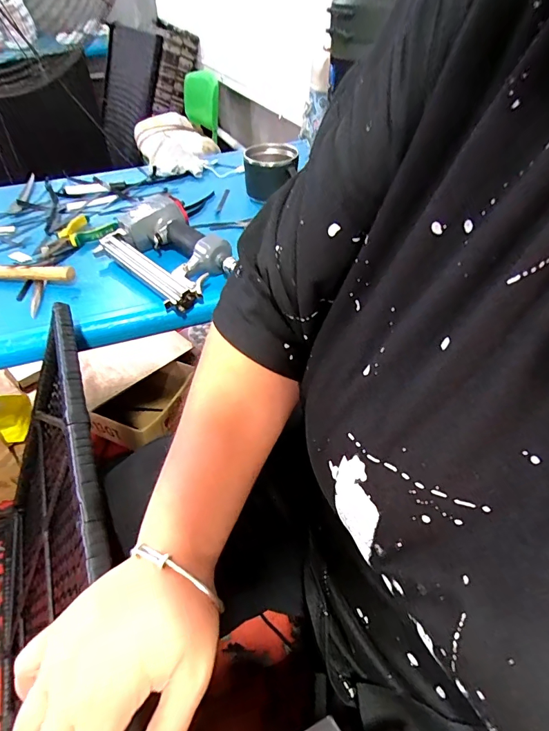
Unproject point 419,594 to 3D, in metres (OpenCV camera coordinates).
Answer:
(0.069, 0.111, 0.182)

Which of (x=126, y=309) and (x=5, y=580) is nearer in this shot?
(x=126, y=309)

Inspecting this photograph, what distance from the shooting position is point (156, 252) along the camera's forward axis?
664mm

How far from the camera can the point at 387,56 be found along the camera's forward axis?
195 millimetres

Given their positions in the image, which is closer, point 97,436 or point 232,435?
point 232,435

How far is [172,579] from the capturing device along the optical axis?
211 millimetres

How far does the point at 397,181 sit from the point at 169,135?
6.576 feet

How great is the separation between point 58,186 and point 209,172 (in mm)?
341

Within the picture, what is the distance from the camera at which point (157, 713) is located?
18.4 centimetres

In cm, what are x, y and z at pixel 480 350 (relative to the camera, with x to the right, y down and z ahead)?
(8.2, -0.5, 16.1)

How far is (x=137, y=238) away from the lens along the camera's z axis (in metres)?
0.64

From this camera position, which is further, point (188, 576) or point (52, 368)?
point (52, 368)

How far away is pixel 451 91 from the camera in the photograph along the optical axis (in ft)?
0.56

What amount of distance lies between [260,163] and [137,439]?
0.66m

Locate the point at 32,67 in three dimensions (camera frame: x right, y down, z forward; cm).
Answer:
(-55.3, -67.0, 89.5)

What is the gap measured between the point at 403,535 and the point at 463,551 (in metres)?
0.03

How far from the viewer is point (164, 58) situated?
1893 mm

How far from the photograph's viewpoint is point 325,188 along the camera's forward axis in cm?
22.8

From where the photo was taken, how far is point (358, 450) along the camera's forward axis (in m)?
0.20

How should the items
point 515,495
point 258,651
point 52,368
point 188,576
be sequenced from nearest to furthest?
point 515,495, point 188,576, point 52,368, point 258,651

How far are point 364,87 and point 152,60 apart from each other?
2.30 m

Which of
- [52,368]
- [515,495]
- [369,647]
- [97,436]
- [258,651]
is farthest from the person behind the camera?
[97,436]

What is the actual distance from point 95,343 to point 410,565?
1.609ft
